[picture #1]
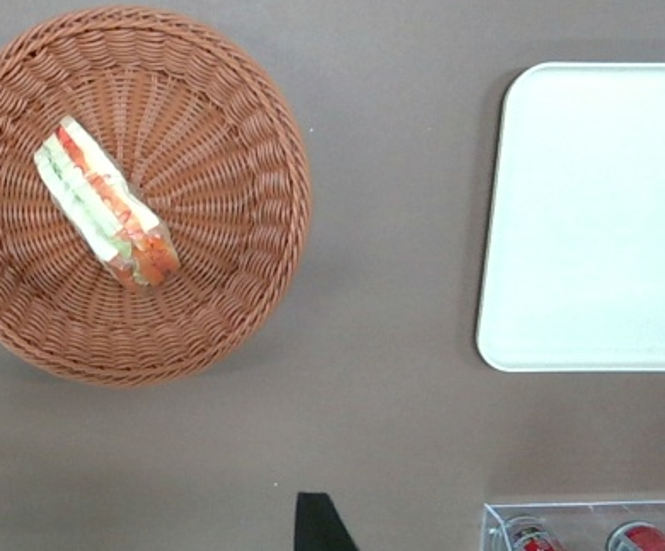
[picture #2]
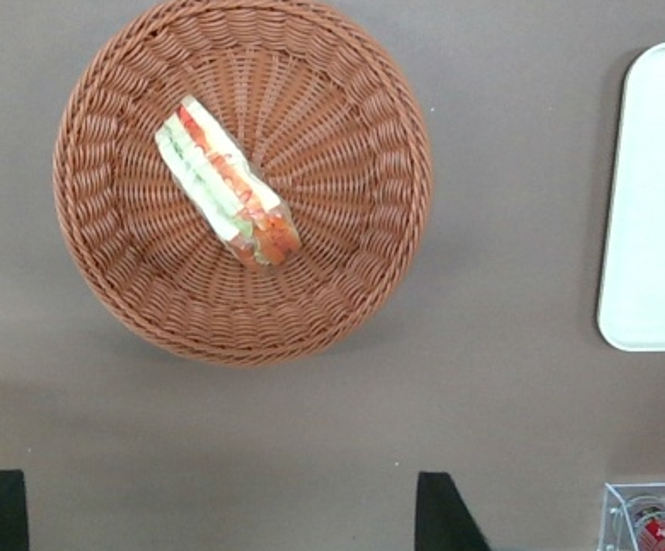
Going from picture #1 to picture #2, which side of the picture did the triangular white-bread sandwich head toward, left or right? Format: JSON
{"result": "right"}
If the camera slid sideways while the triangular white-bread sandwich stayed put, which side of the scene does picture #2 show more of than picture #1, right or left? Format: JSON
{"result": "left"}
